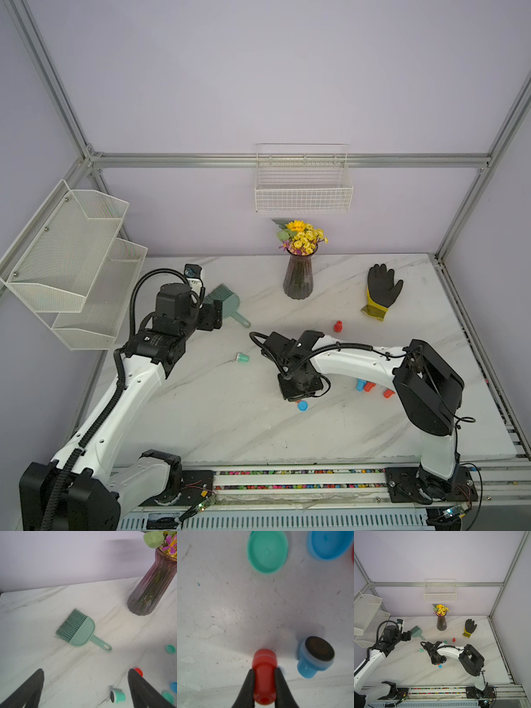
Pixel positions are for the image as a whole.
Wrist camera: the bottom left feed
Q1. lateral delta fingertips to the green stamp at [118, 696]
Reply in plain English.
A1. 7.8 centimetres to the right, roughly.

Q2. what is distance of the green stamp at [118, 696] to the camera
Reply in plain English.
A2. It's roughly 25.2 centimetres from the lens.

Q3. Measure how far the green stamp at [118, 696] sits above or below the gripper's centerline in the wrist view. Reply in plain English.
A3. Jog 19.3 centimetres down.

